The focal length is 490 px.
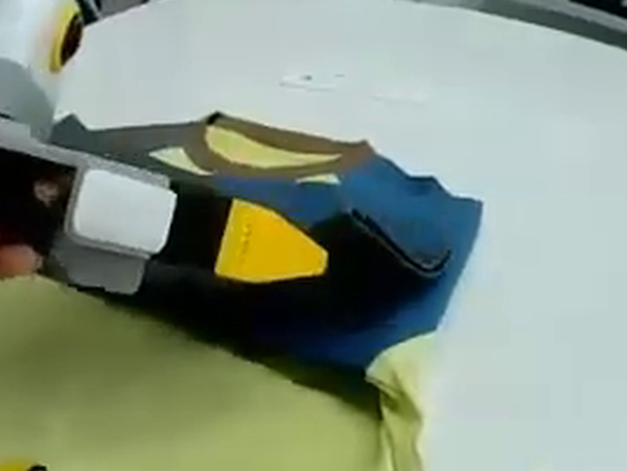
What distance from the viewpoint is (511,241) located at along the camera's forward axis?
0.275 metres

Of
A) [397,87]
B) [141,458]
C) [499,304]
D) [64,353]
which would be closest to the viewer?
[141,458]

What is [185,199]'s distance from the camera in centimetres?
14.7

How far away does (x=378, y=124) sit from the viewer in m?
0.397

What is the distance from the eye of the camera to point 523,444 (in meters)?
0.170

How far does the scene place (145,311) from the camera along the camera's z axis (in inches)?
8.67

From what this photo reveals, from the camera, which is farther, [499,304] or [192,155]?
[192,155]

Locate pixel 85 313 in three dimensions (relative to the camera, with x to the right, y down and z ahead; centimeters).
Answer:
(-11.0, 3.7, 21.7)

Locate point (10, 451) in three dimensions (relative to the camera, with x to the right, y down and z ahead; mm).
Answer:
(-119, 85, 153)

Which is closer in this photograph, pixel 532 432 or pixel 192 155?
pixel 532 432

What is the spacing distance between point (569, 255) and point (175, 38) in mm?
576

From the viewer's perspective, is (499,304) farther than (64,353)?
Yes

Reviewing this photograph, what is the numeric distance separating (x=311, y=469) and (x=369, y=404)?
0.121 feet

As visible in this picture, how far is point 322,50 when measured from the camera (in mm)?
579

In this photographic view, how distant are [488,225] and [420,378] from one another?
14.2cm

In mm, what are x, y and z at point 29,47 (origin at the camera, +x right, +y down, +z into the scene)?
(-88, -60, 128)

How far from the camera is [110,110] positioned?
42.0 centimetres

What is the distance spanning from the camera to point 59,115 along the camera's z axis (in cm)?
41.3

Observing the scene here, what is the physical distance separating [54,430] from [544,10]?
2116mm

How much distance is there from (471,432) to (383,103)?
326mm

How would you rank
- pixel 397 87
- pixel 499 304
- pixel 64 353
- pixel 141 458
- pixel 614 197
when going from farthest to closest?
1. pixel 397 87
2. pixel 614 197
3. pixel 499 304
4. pixel 64 353
5. pixel 141 458

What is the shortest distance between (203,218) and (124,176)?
2.9 centimetres

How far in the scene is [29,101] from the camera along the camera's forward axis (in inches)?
5.35
